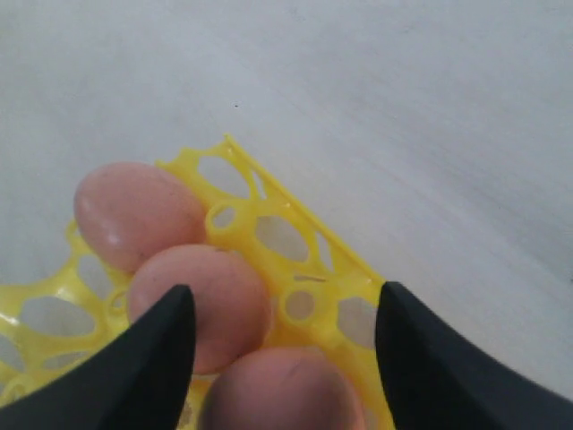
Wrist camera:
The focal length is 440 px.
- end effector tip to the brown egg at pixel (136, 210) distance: 7.4 cm.
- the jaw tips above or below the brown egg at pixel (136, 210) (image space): Below.
